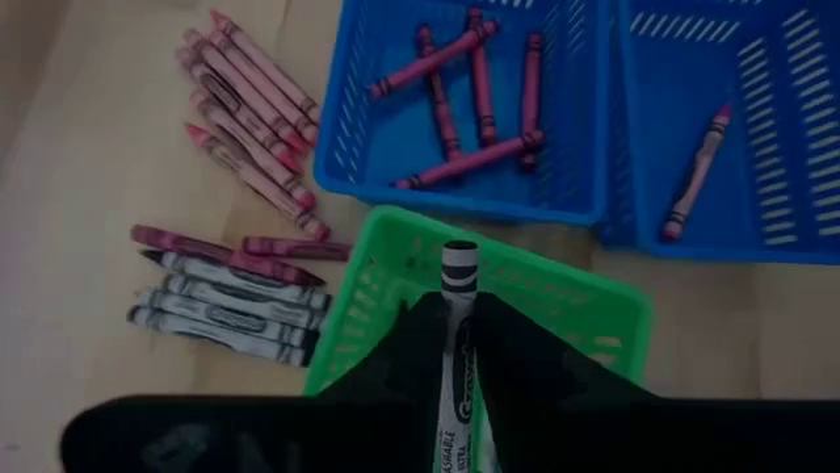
Would the hand remain short of the blue basket at (x=381, y=142) following a 200 millimetres forward move along its axis? Yes or no?
No.
Report the blue basket at (x=381, y=142)'s offset above or below the gripper's aim line in the gripper's own frame. (Unit: millimeters) No need to be exact. Don't use digits.
Up twenty-eight millimetres.
how far till the fingertips are even with the grey crayon at (x=307, y=296)
(Unit: millimeters) No need to be exact. Don't use digits.
Eighty-two millimetres.
Is the grey crayon at (x=307, y=296) on the left or right of the gripper as seen in the photo?
Left.
The blue basket at (x=381, y=142) sideways from the fingers: how far? (Unit: millimeters) No need to be exact. Don't use digits.
Left thirty-two millimetres.
